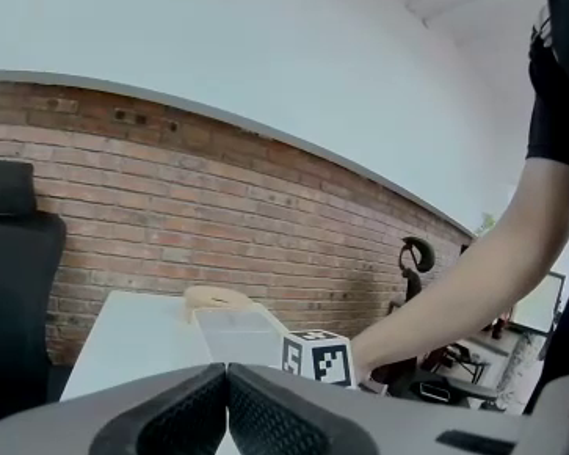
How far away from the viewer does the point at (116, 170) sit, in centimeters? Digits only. 65.6
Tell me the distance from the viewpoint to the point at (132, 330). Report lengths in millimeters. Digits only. 500
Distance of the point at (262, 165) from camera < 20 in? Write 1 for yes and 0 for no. 0
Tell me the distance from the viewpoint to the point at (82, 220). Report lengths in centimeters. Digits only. 60.4
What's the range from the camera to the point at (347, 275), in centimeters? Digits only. 130.7
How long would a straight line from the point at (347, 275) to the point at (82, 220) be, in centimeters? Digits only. 126.5
